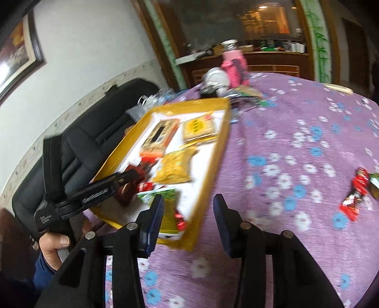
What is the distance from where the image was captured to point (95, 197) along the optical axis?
0.14 m

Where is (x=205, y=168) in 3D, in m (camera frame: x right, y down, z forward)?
(0.028, 0.014, 0.240)

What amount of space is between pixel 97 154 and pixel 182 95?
2.684ft

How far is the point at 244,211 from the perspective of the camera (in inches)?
6.60

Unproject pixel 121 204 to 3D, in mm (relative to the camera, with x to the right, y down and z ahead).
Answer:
(-121, 80, 232)

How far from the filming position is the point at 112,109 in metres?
1.07

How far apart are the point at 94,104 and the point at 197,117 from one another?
1.20 meters

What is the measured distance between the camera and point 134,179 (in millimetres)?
220

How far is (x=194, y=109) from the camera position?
1.185 feet

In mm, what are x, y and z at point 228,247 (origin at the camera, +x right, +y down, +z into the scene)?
(22, 48, 68)

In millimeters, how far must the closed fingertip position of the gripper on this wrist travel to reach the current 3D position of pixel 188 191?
90

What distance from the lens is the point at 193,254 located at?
5.86 inches

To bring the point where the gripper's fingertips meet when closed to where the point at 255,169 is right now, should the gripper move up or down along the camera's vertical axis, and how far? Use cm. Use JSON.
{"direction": "up", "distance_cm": 2.2}

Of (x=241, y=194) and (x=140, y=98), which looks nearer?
(x=241, y=194)

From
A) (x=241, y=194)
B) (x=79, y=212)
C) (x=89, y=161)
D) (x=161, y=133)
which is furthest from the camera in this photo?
(x=89, y=161)

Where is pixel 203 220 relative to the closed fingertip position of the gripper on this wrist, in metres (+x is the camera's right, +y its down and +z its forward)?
(0.017, 0.043, 0.049)

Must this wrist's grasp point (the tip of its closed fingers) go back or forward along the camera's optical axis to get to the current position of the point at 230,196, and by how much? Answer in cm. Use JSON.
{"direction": "forward", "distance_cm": 6.3}

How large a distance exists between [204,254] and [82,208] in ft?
0.49

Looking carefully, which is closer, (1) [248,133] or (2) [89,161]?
(1) [248,133]

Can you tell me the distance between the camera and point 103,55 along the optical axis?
101.8 cm

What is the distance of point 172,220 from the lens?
0.583 feet

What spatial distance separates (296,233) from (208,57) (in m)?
1.36

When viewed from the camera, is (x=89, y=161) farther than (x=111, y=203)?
Yes

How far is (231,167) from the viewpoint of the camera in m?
0.23

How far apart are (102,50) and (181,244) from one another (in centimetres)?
173.5

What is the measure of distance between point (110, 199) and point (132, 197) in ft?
0.20

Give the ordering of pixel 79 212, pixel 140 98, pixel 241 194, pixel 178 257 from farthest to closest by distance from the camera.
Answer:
1. pixel 140 98
2. pixel 241 194
3. pixel 178 257
4. pixel 79 212
